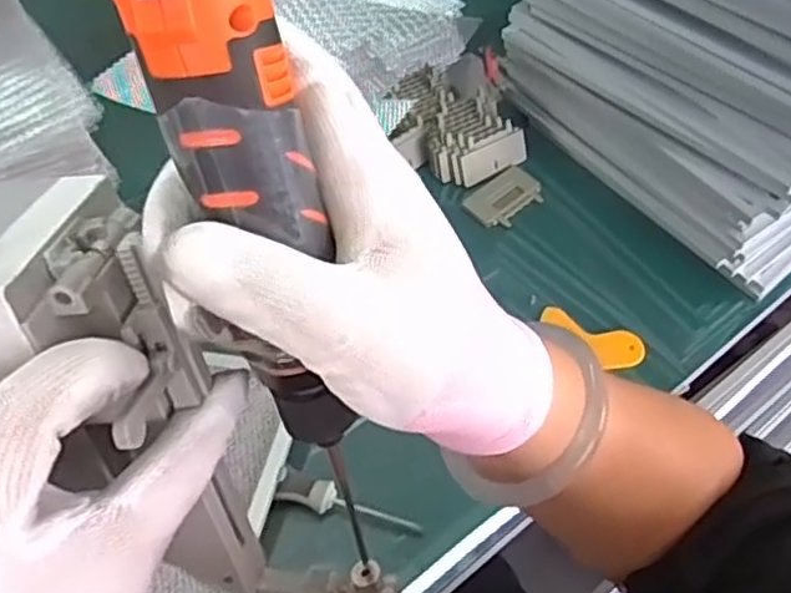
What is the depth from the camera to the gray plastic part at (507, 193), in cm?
80.5
